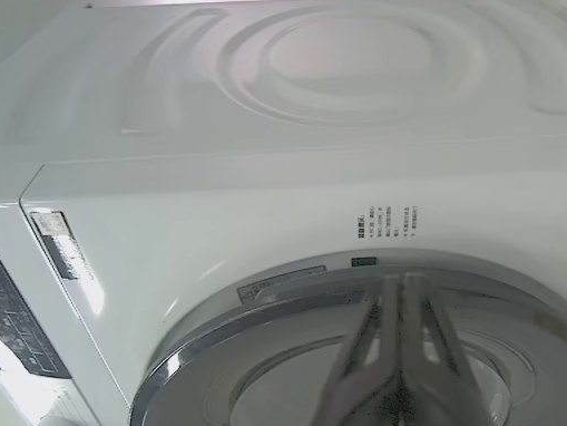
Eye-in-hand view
Operator: If you stretched a string from the point at [443, 18] straight to the point at [49, 360], how long would it be? Roughly is fine.
Robot: 22 inches
Operator: Which has more distance from the camera: the point at [72, 293] or the point at [443, 18]?
Robot: the point at [443, 18]
Operator: What's the distance from my viewpoint to the point at [500, 92]? Roughly is fine.
Robot: 19 inches
Operator: What's the as-the-crow-flies distance from the point at [72, 293] to the point at [247, 308]? Roughly is fine.
Robot: 6 inches
